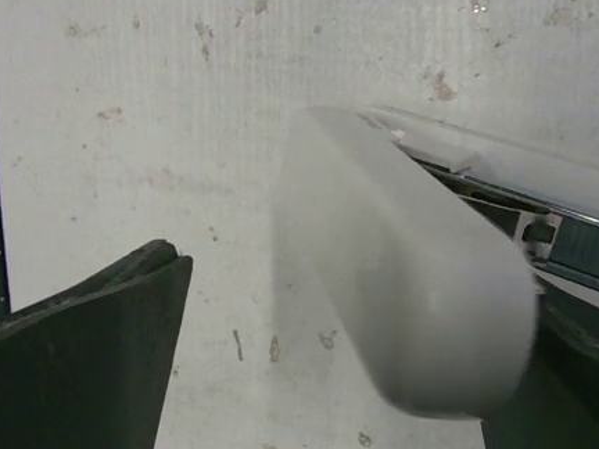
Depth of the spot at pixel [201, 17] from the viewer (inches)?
8.3 inches.
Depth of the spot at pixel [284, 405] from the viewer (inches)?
9.1 inches.
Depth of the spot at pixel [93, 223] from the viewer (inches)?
10.4 inches.
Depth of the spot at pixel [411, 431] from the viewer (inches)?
8.1 inches.
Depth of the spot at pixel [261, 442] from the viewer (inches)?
9.5 inches.
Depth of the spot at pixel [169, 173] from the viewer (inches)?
9.3 inches.
